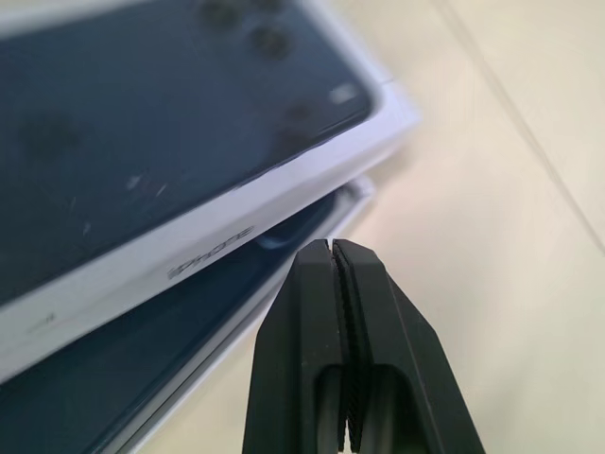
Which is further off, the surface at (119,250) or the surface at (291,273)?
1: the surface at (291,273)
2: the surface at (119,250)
2
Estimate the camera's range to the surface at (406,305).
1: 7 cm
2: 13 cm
1
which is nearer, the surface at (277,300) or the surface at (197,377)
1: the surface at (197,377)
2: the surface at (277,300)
2
